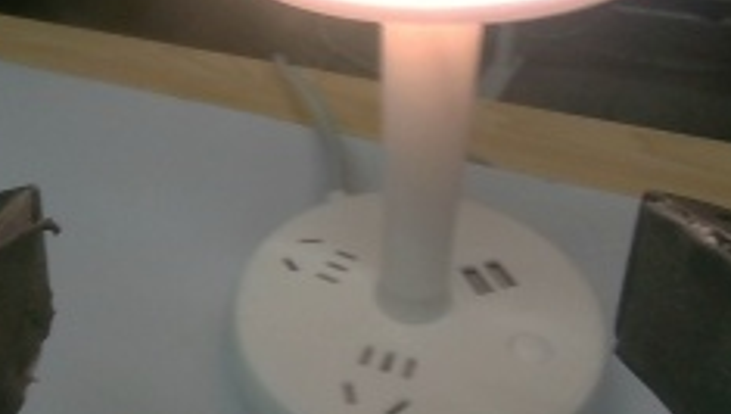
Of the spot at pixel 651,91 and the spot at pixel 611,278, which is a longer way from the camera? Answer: The spot at pixel 651,91
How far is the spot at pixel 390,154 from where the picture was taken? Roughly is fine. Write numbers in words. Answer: One hundred eighty-two millimetres
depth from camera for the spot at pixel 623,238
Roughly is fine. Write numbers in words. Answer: Two hundred ninety-seven millimetres
